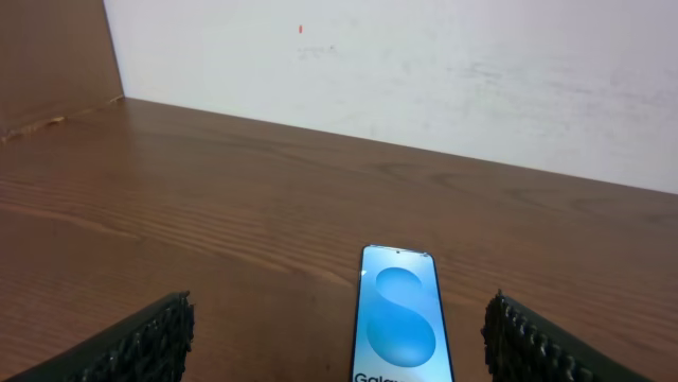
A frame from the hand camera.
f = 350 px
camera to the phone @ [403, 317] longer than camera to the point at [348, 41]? No.
